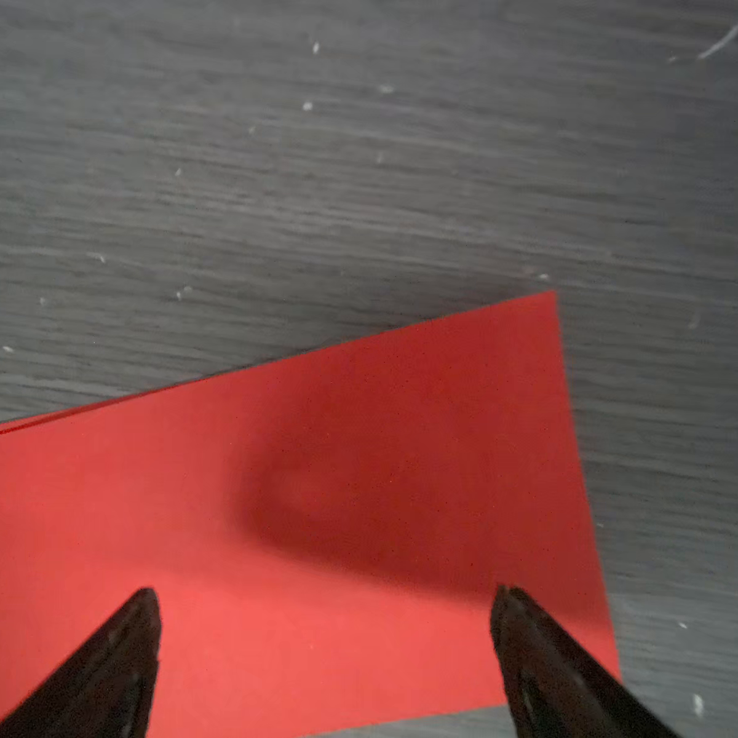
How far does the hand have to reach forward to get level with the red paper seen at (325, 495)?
31 millimetres
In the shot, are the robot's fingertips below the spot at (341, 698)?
no
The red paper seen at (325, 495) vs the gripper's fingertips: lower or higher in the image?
higher
